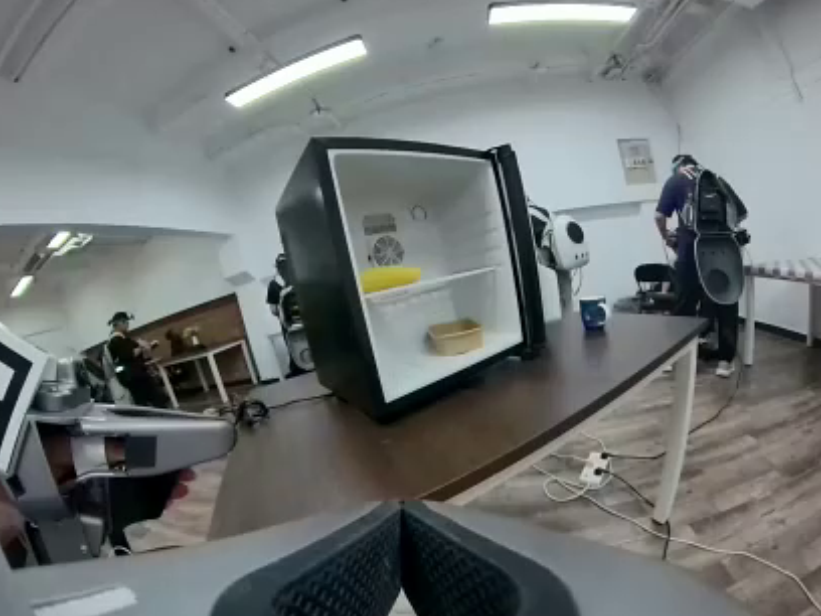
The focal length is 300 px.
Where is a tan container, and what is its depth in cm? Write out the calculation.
Location: (457, 337)
Edges: (430, 343), (483, 332)
Apparent size = sqrt((483 - 430)^2 + (343 - 332)^2) = 54 px
True size ≈ 12.0 cm
Depth = focal length * true size / apparent size = 300 * 12.0 / 54 = 66.7 cm
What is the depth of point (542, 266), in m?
0.671
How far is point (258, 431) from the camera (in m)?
0.617
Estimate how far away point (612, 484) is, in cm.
113.6
